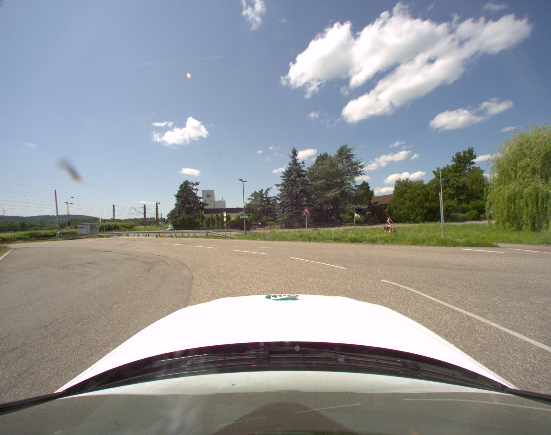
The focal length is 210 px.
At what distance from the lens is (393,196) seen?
143 feet

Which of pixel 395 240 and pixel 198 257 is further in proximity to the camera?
pixel 395 240

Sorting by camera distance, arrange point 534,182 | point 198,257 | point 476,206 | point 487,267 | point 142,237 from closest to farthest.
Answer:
point 487,267 < point 198,257 < point 534,182 < point 142,237 < point 476,206

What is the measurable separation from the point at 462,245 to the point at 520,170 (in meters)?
14.1

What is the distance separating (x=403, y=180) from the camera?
4179 centimetres

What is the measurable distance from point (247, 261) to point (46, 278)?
631cm

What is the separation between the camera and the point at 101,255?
38.5 ft

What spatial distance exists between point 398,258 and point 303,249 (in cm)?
507

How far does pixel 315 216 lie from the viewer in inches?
1468

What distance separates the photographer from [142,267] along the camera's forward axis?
25.2 ft

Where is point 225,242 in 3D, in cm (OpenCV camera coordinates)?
(-461, 220, 1763)

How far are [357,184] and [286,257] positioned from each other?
38.9 metres

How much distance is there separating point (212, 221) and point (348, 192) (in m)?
28.7

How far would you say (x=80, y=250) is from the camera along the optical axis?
1420 cm

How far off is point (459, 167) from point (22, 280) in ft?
214

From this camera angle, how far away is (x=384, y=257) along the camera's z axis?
8.44 meters

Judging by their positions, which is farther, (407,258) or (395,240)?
(395,240)

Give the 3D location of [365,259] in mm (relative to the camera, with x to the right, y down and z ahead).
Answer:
(3404, 1685, 8175)

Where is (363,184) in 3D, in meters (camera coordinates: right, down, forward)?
(17.70, -6.51, 43.45)

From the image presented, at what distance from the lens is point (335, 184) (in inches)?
1760

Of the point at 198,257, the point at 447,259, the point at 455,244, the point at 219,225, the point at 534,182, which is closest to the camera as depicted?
the point at 447,259

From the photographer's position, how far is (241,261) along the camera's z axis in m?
8.08

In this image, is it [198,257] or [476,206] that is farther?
[476,206]
